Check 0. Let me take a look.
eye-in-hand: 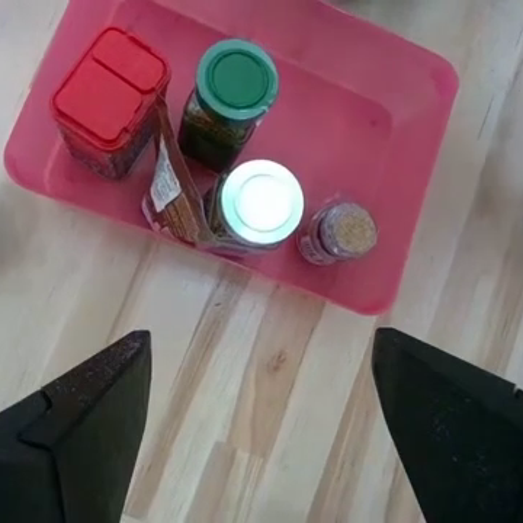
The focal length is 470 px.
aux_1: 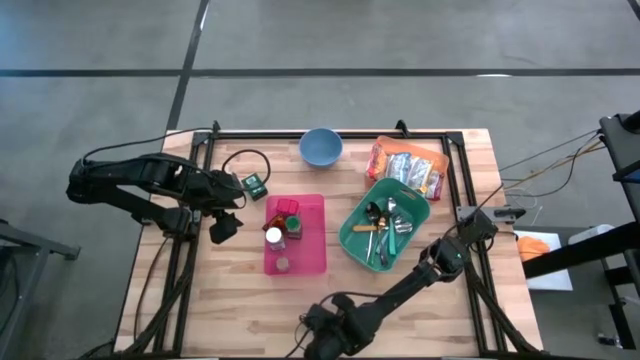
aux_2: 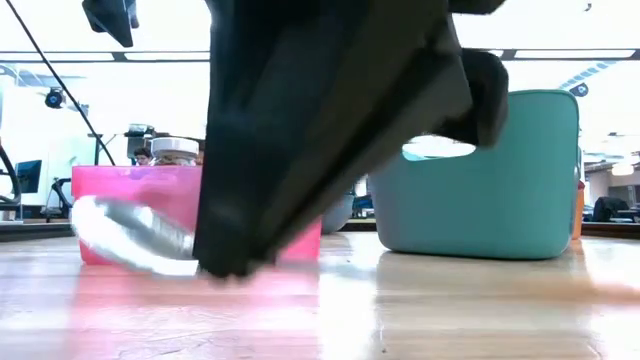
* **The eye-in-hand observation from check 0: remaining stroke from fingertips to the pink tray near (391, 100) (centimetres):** 29.8
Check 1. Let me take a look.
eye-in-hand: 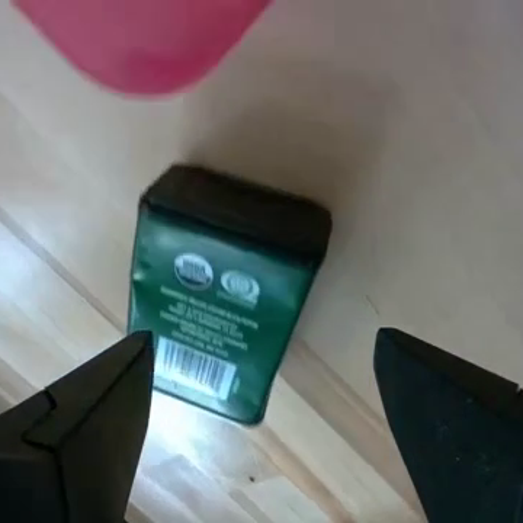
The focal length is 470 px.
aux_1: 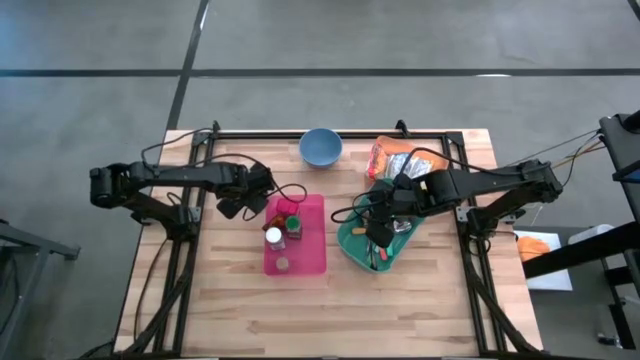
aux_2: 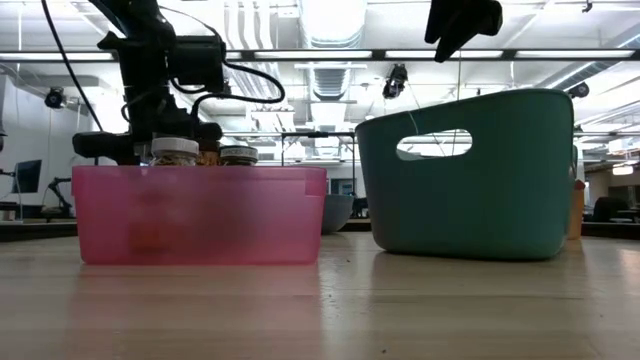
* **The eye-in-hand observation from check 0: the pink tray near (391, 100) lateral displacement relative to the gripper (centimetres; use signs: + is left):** -12.3
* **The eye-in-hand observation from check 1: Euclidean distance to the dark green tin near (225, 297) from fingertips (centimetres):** 4.1
